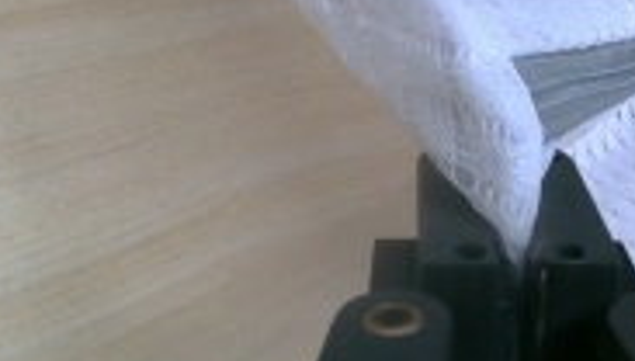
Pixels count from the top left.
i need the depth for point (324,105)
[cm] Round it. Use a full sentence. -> Looking through the camera, point (324,105) is about 18 cm away.
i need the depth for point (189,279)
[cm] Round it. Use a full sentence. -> Looking through the camera, point (189,279) is about 15 cm away.
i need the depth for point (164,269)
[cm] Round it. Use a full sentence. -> Looking through the camera, point (164,269) is about 15 cm away.
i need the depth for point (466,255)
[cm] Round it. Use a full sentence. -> Looking through the camera, point (466,255) is about 8 cm away.
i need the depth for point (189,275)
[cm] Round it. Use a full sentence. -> Looking through the camera, point (189,275) is about 15 cm away.
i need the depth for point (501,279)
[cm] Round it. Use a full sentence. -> Looking through the camera, point (501,279) is about 8 cm away.
